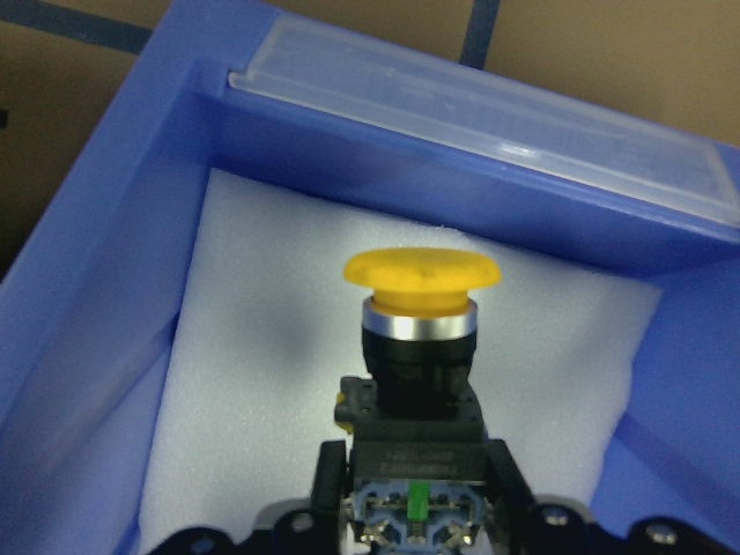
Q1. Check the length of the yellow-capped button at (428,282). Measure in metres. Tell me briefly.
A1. Measured end to end, the yellow-capped button at (428,282) is approximately 0.039 metres.

